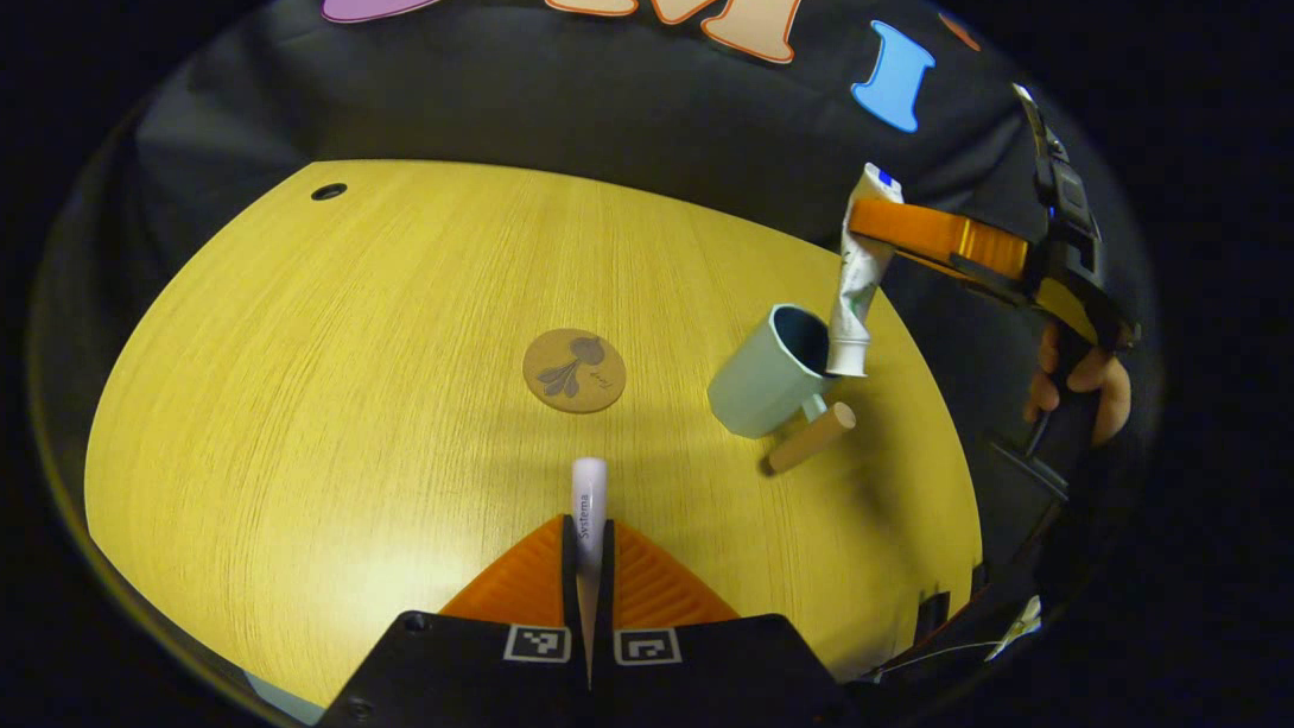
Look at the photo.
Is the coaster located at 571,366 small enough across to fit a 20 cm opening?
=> Yep.
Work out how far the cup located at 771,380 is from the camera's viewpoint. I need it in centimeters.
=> Somewhere near 24.9 cm.
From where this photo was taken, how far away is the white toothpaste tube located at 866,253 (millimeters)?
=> That's 190 mm.
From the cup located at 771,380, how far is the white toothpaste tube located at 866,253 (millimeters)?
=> Around 123 mm, point to point.
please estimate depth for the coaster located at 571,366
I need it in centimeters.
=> The camera is 31.2 cm from the coaster located at 571,366.
